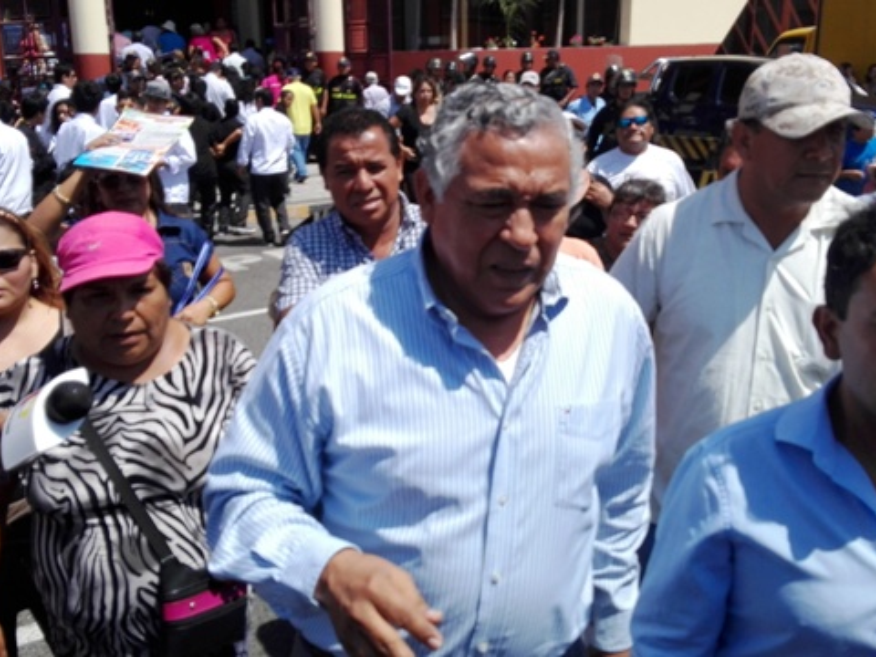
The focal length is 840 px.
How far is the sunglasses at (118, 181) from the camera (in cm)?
245.8
